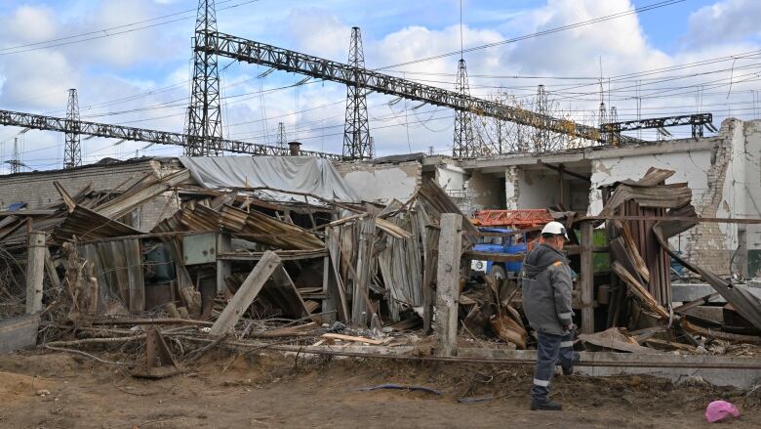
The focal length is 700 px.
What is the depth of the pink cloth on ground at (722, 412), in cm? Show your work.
Edges: (704, 416), (738, 408)
Actual size ≈ 28.6 cm
Apparent size = √((738 - 704)² + (416 - 408)²) = 35 px
Depth = focal length × actual size / apparent size = 700 × 28.6 / 35 = 572.0 cm
